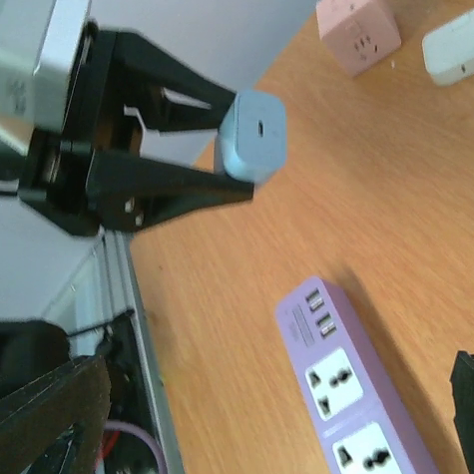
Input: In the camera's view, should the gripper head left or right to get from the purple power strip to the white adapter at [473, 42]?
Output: Right.
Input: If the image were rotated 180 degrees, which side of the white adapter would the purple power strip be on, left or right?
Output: Right.
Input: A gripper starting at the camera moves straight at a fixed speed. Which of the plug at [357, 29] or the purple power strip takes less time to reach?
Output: The purple power strip.
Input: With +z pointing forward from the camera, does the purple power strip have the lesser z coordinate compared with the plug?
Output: Yes.
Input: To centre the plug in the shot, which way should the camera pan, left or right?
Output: Right.
